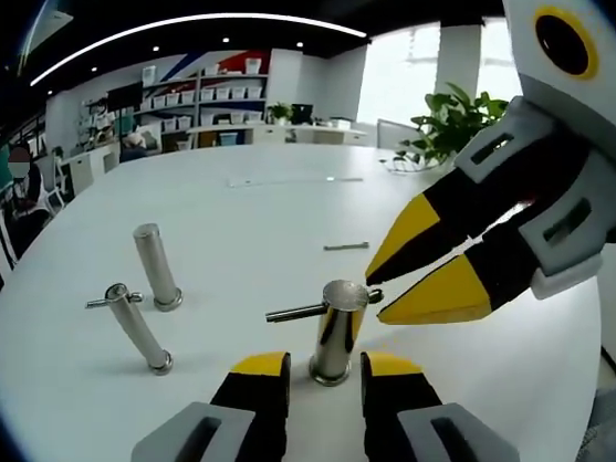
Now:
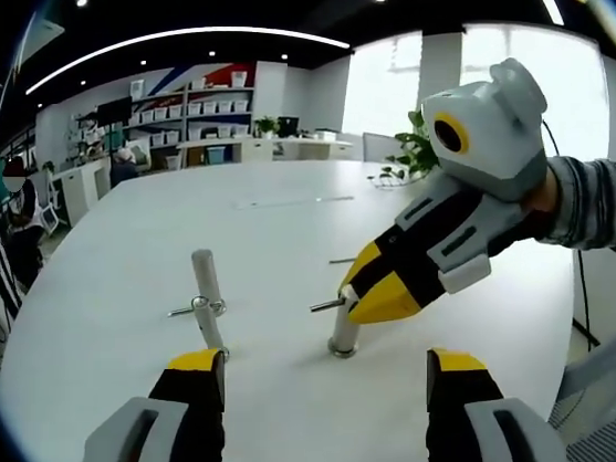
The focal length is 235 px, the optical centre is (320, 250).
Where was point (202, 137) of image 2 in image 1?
[215, 123]
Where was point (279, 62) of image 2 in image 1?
[294, 50]
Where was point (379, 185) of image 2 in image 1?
[392, 169]
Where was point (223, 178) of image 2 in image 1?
[223, 158]
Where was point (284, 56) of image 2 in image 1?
[300, 44]
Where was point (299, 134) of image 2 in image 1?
[312, 121]
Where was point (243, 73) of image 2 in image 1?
[258, 60]
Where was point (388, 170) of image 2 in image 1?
[403, 154]
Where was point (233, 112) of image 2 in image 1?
[247, 98]
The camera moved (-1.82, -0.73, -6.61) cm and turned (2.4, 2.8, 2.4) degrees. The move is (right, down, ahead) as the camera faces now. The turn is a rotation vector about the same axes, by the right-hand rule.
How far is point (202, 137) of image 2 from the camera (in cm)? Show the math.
Same point in image 1: (215, 123)
Lens distortion: too large to triangulate
Estimated depth: about 395.5 cm
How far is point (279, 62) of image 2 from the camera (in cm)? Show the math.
Same point in image 1: (294, 50)
Lens distortion: too large to triangulate
Estimated depth: about 405.4 cm
